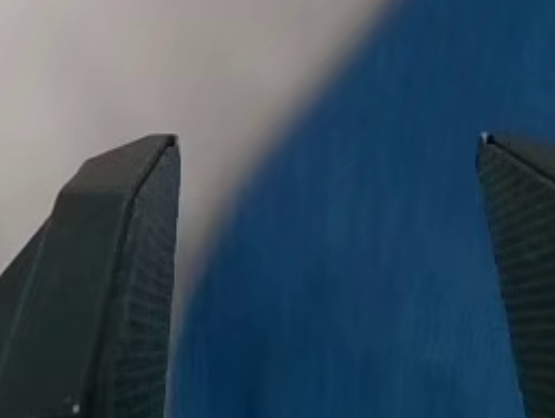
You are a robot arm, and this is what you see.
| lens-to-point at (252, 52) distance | 155 millimeters. |
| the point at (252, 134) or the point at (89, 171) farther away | The point at (252, 134). |
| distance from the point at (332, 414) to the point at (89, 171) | 64 millimeters. |
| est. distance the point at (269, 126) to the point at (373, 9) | 36 millimeters. |
